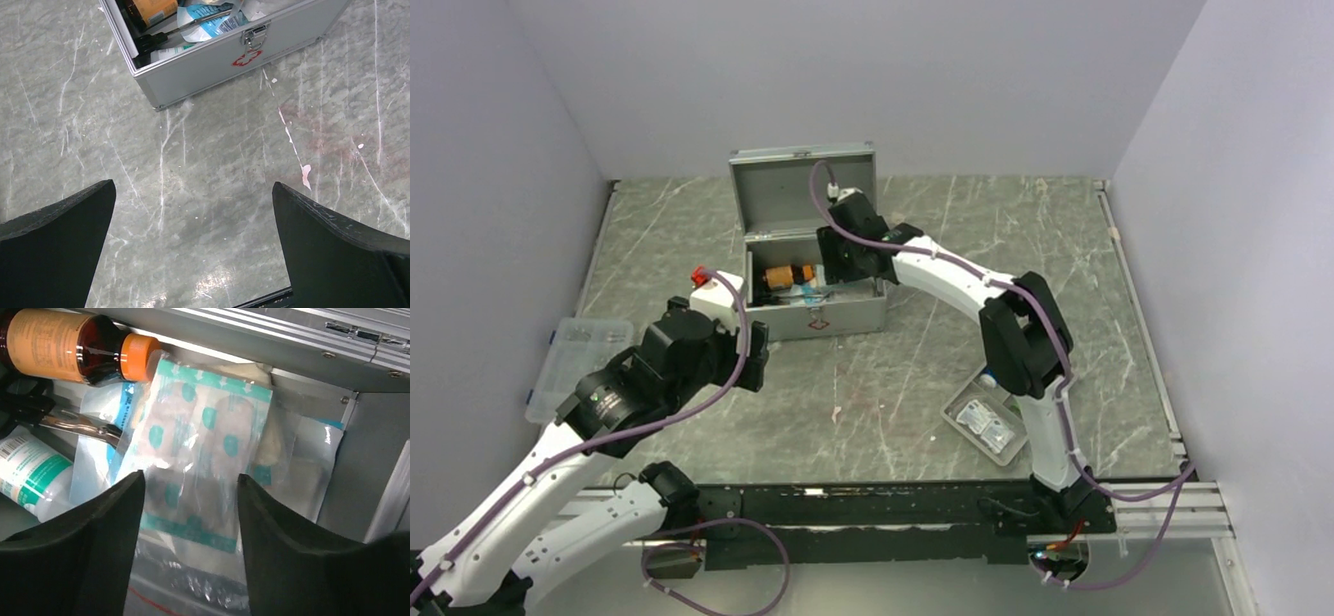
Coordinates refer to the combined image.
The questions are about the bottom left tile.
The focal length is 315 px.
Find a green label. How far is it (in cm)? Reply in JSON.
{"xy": [46, 478], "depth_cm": 20.5}
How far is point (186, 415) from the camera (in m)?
0.157
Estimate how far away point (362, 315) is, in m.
0.087
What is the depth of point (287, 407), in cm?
21.2
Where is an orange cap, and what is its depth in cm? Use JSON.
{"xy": [139, 358], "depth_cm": 18.5}
